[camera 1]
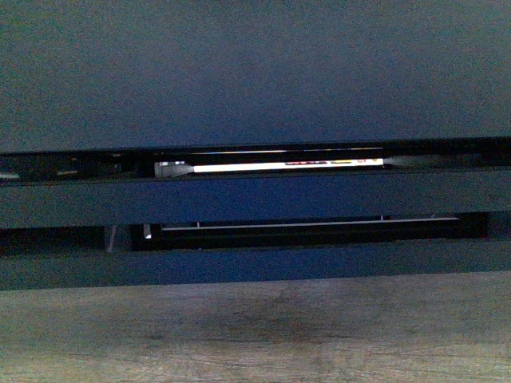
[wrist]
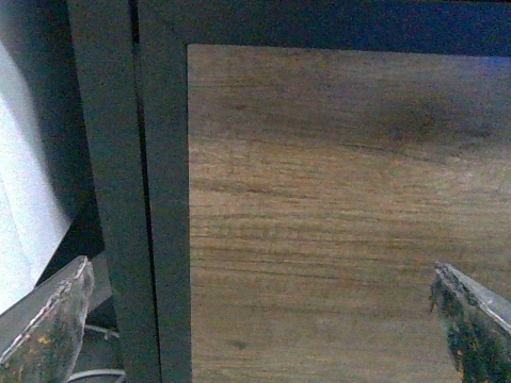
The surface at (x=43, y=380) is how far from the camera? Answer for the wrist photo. 7.8 cm.
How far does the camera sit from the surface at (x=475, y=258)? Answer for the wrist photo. 33.5 cm.
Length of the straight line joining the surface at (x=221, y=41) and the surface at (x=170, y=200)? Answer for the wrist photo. 11.5 cm.
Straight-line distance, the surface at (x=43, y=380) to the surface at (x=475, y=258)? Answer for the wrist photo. 32.9 cm.
